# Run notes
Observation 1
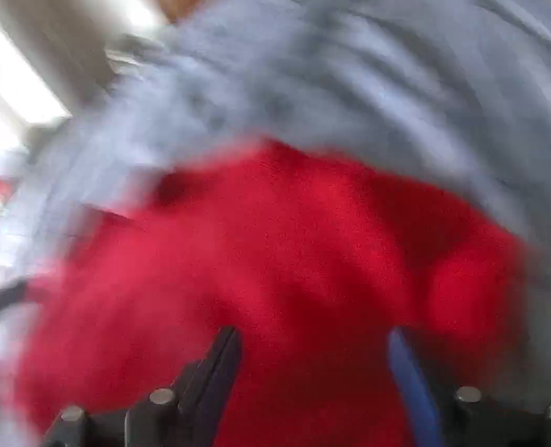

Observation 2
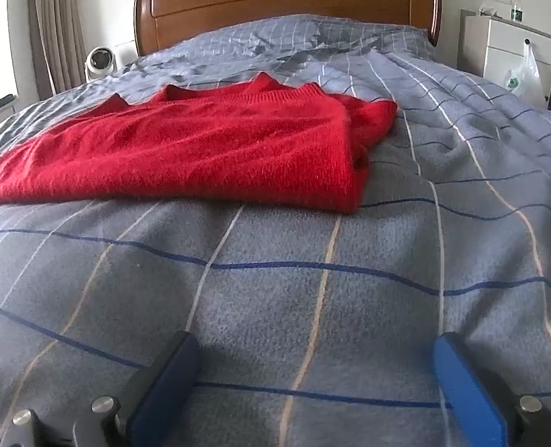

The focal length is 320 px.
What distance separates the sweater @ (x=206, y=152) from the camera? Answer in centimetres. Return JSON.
{"value_cm": 17.3}
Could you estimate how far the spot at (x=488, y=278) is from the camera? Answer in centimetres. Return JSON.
{"value_cm": 10.1}
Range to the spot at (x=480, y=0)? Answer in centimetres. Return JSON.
{"value_cm": 120.7}
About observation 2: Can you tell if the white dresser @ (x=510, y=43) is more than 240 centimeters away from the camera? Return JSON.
{"value": false}
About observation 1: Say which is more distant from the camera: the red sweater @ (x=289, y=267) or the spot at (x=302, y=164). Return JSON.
{"value": "spot at (x=302, y=164)"}
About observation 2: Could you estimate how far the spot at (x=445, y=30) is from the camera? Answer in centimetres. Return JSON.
{"value_cm": 138.2}
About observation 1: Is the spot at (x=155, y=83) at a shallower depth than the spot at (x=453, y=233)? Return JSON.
{"value": false}
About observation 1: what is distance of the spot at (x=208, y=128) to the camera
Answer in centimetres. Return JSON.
{"value_cm": 33.1}
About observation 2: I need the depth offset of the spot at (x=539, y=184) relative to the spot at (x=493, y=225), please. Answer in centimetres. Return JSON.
{"value_cm": 2.3}
